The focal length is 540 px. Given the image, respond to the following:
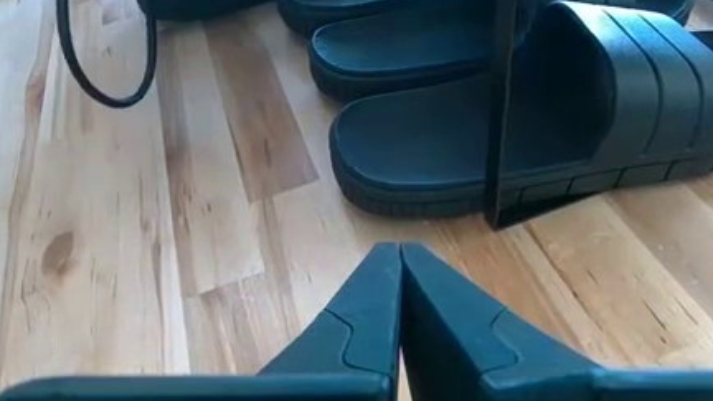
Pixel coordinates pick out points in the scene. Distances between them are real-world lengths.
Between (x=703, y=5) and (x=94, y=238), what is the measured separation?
1.458ft

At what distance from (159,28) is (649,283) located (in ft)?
1.345

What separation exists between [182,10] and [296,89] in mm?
149

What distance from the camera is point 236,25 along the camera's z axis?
1.438 feet

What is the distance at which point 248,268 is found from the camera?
0.909ft

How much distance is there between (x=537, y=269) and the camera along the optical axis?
0.846 ft

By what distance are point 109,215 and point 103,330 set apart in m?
0.077

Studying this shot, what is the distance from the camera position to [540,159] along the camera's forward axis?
0.272 metres

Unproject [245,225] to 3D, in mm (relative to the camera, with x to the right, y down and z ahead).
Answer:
(-61, 13, 296)

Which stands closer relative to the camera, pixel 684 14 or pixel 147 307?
pixel 147 307

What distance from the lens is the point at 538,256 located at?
0.263m

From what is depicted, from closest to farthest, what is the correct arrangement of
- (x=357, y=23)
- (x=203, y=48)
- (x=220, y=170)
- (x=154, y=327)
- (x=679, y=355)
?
(x=679, y=355) < (x=154, y=327) < (x=220, y=170) < (x=357, y=23) < (x=203, y=48)

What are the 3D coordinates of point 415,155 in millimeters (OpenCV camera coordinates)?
(32, -25, 289)

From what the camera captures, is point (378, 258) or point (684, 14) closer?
point (378, 258)

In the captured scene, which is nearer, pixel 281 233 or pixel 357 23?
pixel 281 233

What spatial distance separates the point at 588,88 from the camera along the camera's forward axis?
0.280m

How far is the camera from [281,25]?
0.430m

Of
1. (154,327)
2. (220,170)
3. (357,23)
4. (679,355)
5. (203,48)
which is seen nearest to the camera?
(679,355)

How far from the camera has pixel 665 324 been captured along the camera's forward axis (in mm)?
233

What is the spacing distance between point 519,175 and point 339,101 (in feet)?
0.456

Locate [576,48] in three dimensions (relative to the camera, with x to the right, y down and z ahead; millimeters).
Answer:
(120, -83, 286)

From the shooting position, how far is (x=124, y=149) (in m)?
0.349

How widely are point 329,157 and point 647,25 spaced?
0.188m
